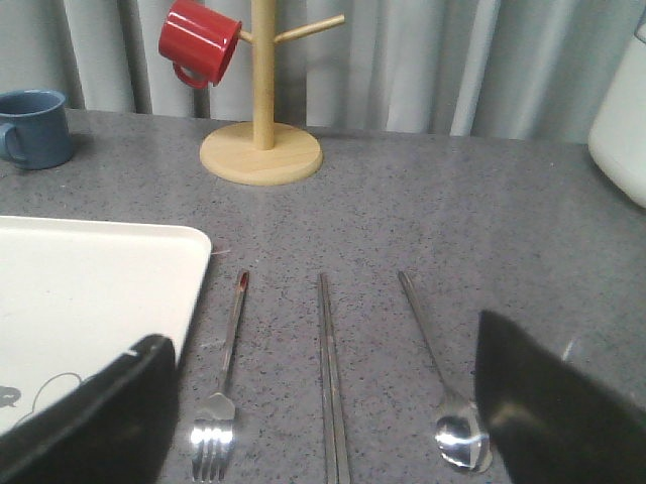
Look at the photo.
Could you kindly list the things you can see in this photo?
I can see a fork, a pair of chopsticks, a spoon, a white tray, a red mug, a blue mug, a wooden stand, a grey curtain, part of a white object at the right edge and dark gripper fingers.
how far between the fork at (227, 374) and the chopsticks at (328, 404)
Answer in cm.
Around 7 centimetres.
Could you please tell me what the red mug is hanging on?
The red mug is hanging on a wooden stand with pegs.
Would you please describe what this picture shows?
A robot's gripper is held over a dark grey tabletop laid with utensils beside a white tray, with mugs and a wooden stand further back in front of a grey curtain.
